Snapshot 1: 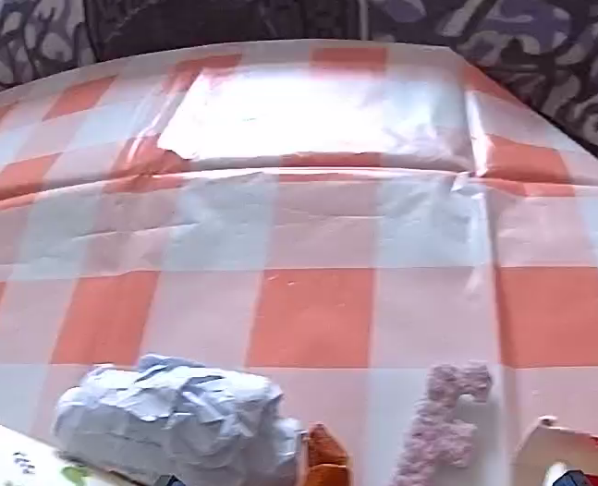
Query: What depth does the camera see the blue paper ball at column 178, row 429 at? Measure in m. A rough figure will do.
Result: 0.18
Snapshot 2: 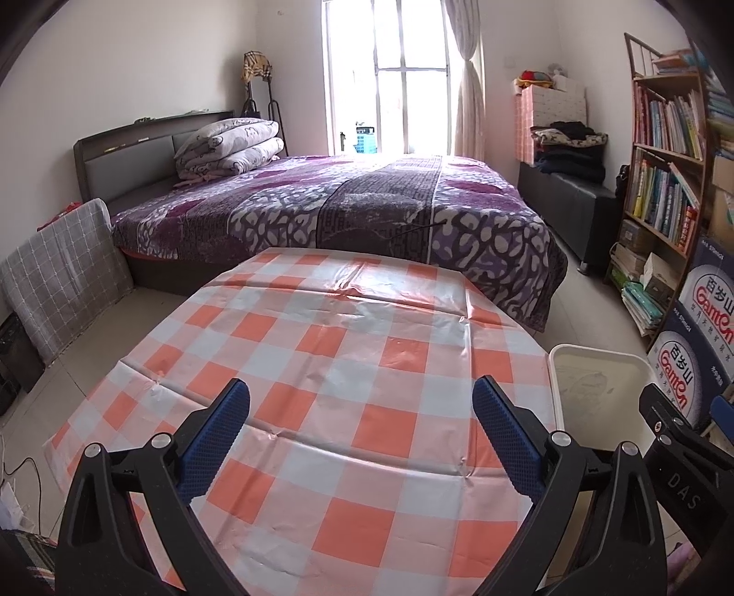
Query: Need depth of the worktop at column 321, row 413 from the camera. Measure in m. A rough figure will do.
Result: 0.28
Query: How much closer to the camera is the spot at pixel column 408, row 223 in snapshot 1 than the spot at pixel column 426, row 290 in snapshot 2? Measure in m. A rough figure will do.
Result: 0.17
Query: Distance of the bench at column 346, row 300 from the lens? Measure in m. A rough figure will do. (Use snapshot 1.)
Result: 0.26
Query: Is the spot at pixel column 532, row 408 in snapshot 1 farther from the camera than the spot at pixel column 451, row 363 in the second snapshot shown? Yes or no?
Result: No
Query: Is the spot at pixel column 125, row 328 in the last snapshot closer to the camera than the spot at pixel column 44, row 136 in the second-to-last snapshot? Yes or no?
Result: No
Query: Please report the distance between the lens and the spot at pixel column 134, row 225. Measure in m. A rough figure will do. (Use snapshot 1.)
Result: 0.32
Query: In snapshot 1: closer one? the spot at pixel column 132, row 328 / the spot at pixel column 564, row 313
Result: spot at pixel column 564, row 313
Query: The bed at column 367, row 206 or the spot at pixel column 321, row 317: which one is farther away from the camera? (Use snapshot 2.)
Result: bed at column 367, row 206
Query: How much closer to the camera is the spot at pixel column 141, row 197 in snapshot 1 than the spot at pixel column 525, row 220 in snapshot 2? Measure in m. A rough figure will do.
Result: 0.19
